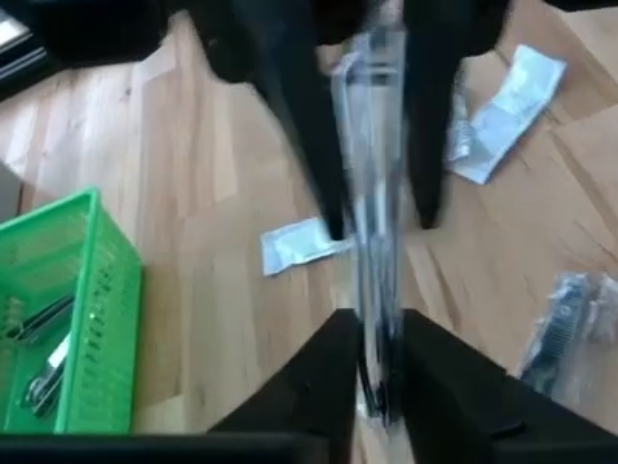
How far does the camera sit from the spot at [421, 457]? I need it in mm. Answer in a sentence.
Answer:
The spot at [421, 457] has a depth from the camera of 85mm.
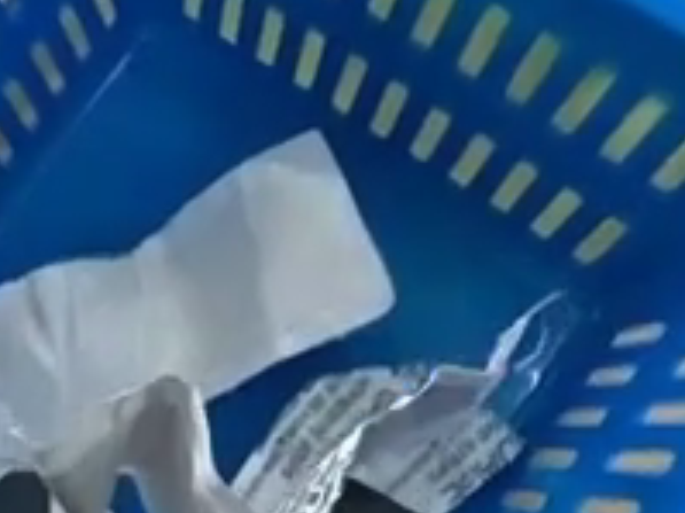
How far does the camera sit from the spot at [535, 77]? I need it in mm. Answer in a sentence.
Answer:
The spot at [535, 77] has a depth from the camera of 150mm.
